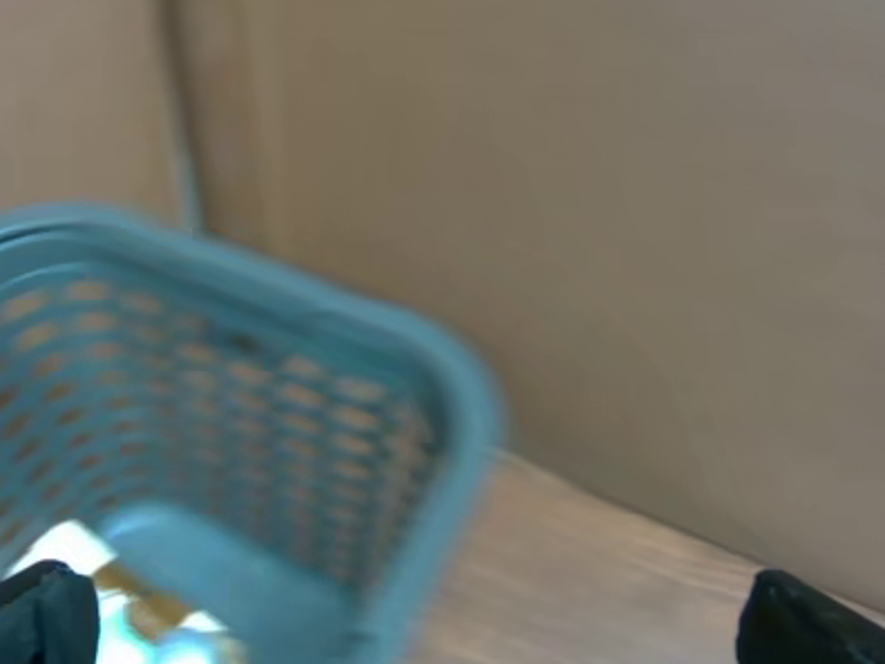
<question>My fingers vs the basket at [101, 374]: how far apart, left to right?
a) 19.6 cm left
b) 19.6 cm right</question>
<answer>a)</answer>
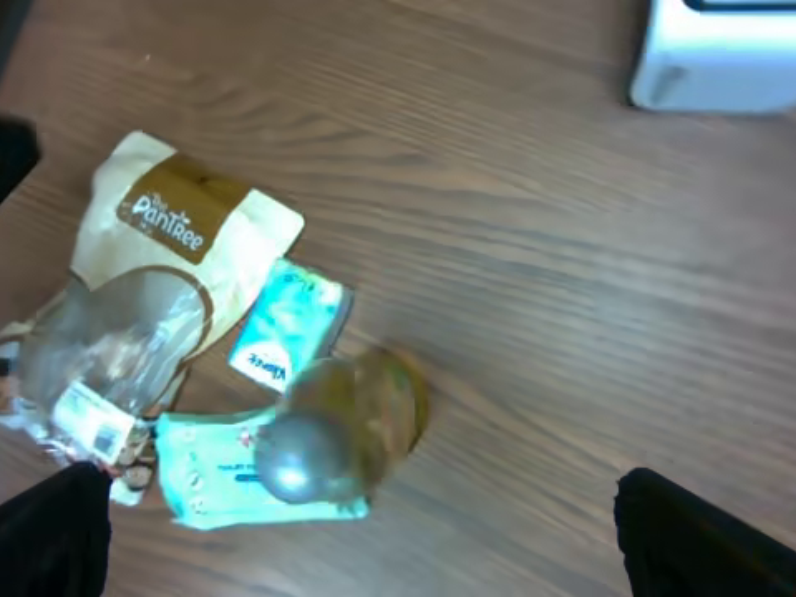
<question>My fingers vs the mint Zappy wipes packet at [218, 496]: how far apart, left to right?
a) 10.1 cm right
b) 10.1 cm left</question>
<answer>b)</answer>
